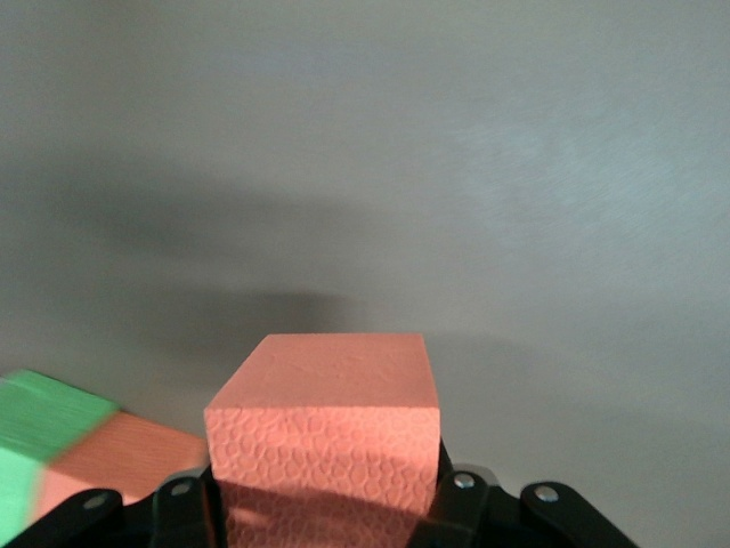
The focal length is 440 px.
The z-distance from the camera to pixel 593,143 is 22 cm.
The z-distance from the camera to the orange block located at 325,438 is 11 cm.
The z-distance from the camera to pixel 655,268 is 23 cm.
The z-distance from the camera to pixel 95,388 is 27 cm.
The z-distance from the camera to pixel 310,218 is 24 cm.
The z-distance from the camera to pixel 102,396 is 27 cm.
